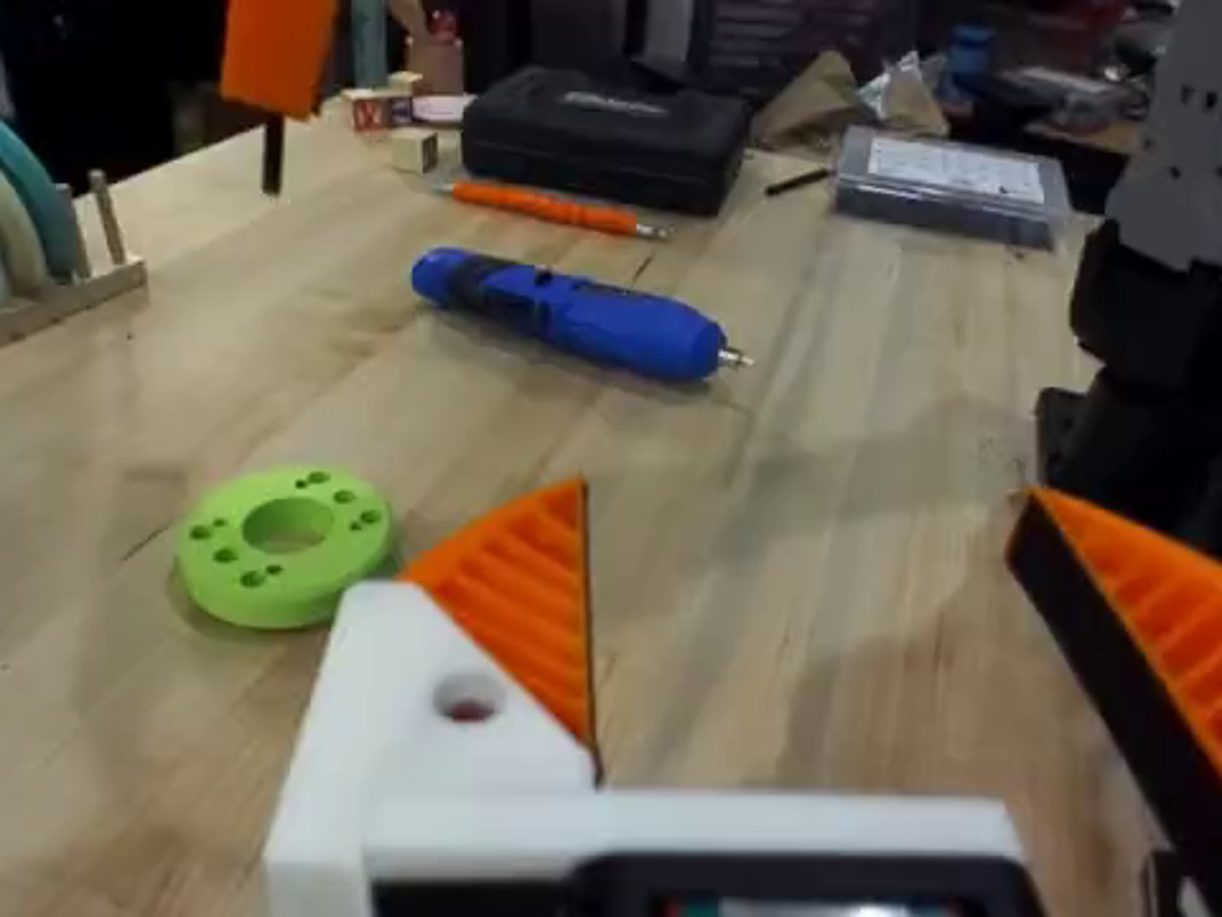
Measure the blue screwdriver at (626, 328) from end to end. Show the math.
Actual size ≈ 22.1 cm
Endpoints: (412, 268), (743, 361)
Size in pixels = √((743 − 412)² + (361 − 268)²) = 344 px
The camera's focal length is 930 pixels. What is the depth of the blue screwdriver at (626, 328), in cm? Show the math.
Depth = focal length × actual size ÷ size in pixels = 930 × 22.1 ÷ 344 = 59.7 cm
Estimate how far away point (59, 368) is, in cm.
52.0
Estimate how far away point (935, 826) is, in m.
0.101
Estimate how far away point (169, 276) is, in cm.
62.1
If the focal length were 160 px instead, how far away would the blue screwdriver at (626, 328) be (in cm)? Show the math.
Depth = focal length × actual size ÷ size in pixels = 160 × 22.1 ÷ 344 = 10.3 cm
